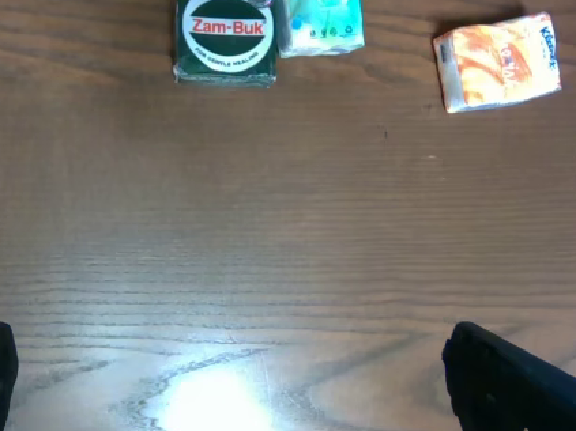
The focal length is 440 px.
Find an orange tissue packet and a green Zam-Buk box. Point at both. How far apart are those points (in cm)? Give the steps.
Orange tissue packet: pixel (494, 57), depth ≈ 29.0 cm
Green Zam-Buk box: pixel (226, 34), depth ≈ 27.0 cm
Offset across the image ≈ 17.8 cm
Depth offset = 29.0 − 27.0 = 2.0 cm
Straight-line distance = √(offset across the image² + depth offset²) = √(17.8² + 2.0²) = 17.9 cm
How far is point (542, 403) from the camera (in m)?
0.065
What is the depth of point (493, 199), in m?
0.321
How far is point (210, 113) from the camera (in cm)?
29.4
